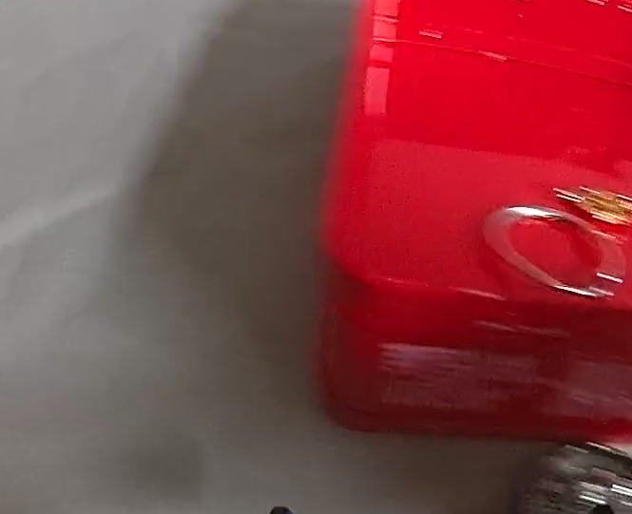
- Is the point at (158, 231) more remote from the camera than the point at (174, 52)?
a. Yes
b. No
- b
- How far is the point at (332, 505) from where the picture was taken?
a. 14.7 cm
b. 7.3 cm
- a
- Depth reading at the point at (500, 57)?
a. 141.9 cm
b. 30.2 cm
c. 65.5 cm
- b
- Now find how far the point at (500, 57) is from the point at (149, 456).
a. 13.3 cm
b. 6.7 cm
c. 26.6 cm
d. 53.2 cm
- c
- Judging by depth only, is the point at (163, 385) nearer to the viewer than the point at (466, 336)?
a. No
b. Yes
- a
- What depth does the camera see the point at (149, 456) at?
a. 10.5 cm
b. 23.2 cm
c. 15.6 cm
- c
